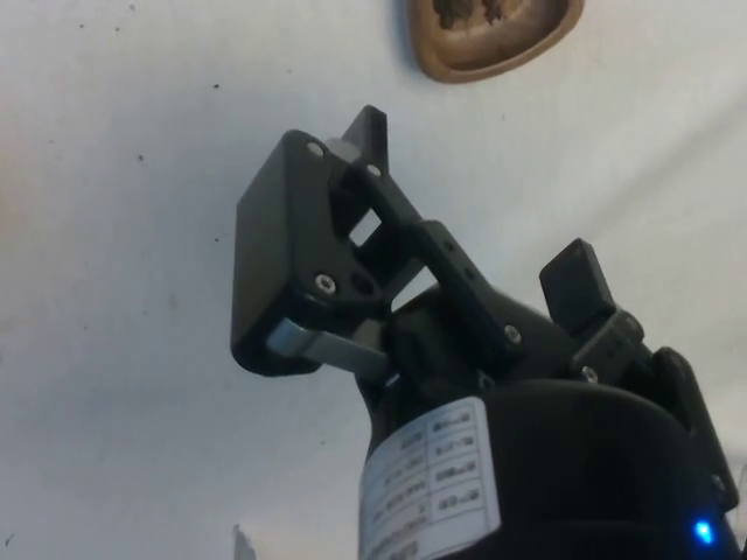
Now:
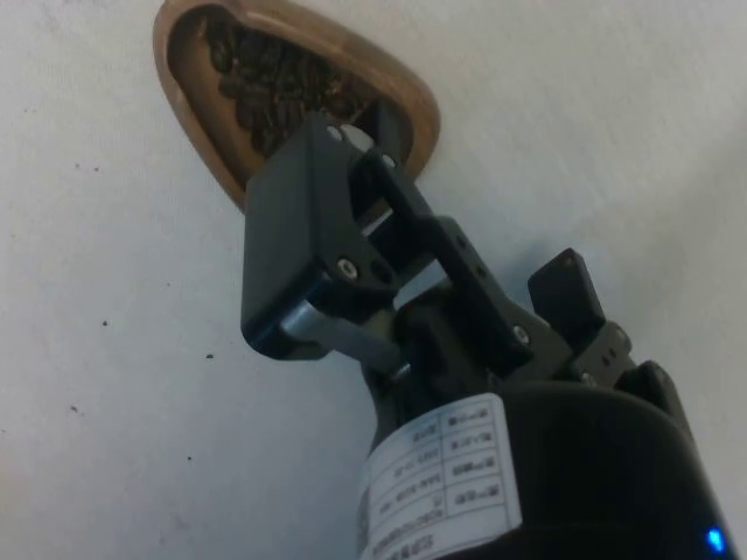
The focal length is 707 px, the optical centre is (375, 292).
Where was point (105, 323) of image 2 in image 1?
[216, 86]
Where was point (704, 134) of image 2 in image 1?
[702, 101]
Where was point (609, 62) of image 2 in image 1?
[677, 23]
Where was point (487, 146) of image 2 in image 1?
[575, 52]
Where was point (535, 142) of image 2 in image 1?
[606, 62]
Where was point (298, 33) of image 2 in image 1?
out of view
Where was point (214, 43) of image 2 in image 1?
out of view
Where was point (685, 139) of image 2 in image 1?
[691, 100]
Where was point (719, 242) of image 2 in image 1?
[673, 185]
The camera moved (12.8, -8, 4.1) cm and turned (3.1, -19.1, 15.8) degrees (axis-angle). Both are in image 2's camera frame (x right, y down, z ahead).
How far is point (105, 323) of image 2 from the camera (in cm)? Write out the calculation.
Same point in image 1: (216, 86)
Lens distortion: small
Without the rotation = (216, 86) rotated by (-3.1, 19.1, -15.8) degrees = (409, 149)
Disparity in x = 409 - 105 = 304 px
Pixels from centre = 409 - 375 = 34 px
Depth = (focal length * move right - pixels from centre * move ahead) / disparity = (707 * 12.8 - 34 * 4.1) / 304 = (9049.6 - 139.4) / 304 = 8910.2 / 304 = 29.3 cm
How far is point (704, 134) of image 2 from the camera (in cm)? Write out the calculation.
Same point in image 1: (702, 101)
Lens distortion: small
Without the rotation = (702, 101) rotated by (-3.1, 19.1, -15.8) degrees = (959, -34)
Disparity in x = 959 - 704 = 255 px
Pixels from centre = 959 - 375 = 584 px
Depth = (focal length * move right - pixels from centre * move ahead) / disparity = (707 * 12.8 - 584 * 4.1) / 255 = (9049.6 - 2394.4) / 255 = 6655.2 / 255 = 26.1 cm
